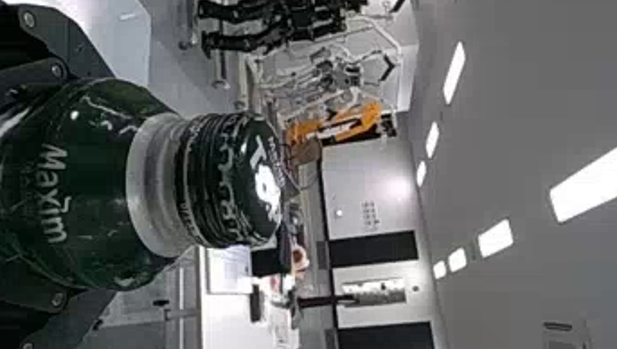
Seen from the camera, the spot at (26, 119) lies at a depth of 0.10 m.
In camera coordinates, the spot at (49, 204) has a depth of 0.10 m.
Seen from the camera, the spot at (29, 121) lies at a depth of 0.10 m.
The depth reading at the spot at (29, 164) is 0.10 m.
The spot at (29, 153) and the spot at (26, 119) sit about 0.01 m from each other.
